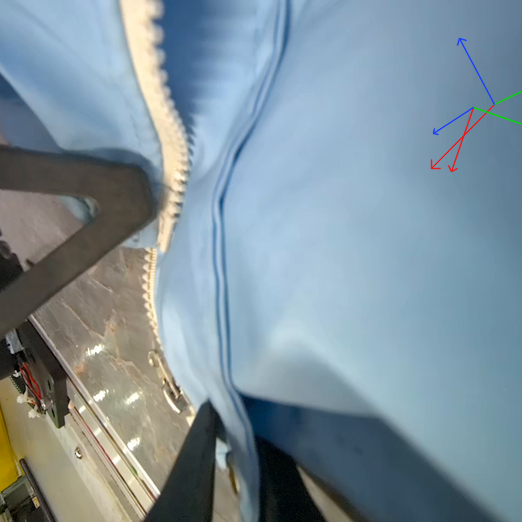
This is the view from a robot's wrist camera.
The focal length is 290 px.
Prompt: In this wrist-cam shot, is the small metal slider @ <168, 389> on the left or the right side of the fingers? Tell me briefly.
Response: Confirmed: left.

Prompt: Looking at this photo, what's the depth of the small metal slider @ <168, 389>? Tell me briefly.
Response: About 13.3 centimeters from the camera.

